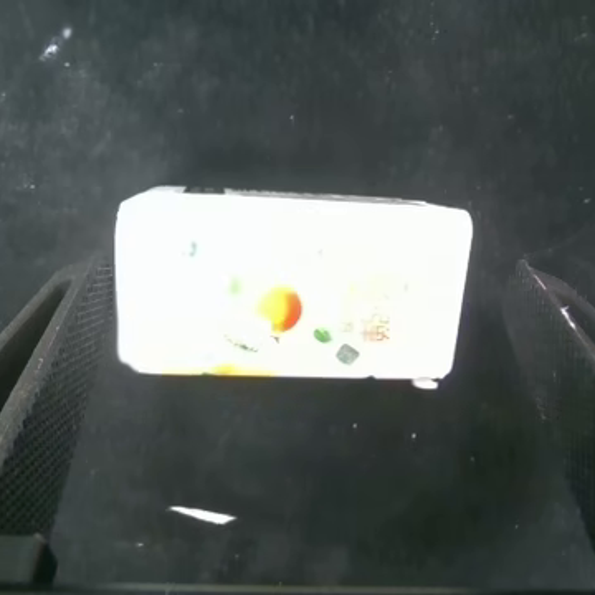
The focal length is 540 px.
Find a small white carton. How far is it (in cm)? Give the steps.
Pixel: (296, 286)
Endpoints: (115, 279), (465, 288)
Apparent size = √((465 - 115)² + (288 - 279)²) = 350 px
Actual size ≈ 7.9 cm
Depth = focal length × actual size / apparent size = 540 × 7.9 / 350 = 12.2 cm
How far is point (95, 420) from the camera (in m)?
0.168
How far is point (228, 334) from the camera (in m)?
0.121
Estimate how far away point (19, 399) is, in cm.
8.4
